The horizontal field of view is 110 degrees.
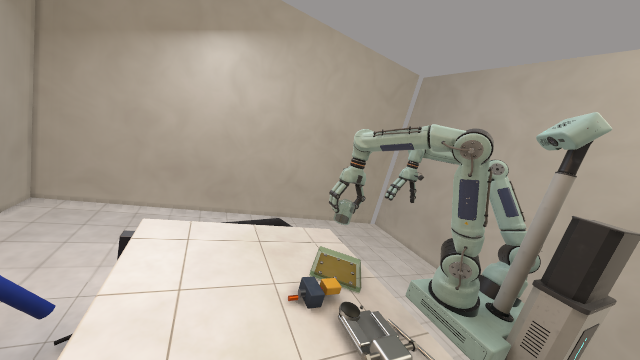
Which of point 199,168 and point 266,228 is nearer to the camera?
point 266,228

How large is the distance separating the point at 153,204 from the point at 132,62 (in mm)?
1474

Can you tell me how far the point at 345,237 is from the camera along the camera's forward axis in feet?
10.556

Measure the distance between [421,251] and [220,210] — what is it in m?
2.824

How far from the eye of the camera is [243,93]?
8.712ft

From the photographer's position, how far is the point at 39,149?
208.9 cm

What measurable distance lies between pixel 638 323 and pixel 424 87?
327.0cm

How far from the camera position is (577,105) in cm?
208.2

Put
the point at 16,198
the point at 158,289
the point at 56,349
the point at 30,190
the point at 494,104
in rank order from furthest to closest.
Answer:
1. the point at 494,104
2. the point at 30,190
3. the point at 16,198
4. the point at 56,349
5. the point at 158,289

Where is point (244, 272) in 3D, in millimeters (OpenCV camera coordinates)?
(-263, 322, 790)

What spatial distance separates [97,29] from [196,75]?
0.810 meters

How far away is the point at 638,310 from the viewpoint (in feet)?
5.410

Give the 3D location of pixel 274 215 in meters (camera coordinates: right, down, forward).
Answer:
(-0.656, 0.512, 3.270)

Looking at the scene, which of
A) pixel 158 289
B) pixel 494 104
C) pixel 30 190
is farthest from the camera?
pixel 494 104

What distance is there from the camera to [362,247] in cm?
304.7

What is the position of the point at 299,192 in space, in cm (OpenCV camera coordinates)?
(-30.1, 18.4, 333.2)

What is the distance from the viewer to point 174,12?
2206 mm

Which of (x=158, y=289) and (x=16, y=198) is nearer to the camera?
(x=158, y=289)

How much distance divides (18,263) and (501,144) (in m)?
4.237

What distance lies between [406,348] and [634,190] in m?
2.498

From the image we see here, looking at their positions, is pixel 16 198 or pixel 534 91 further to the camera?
pixel 534 91

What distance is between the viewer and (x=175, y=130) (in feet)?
8.144

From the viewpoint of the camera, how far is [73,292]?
4.457 feet
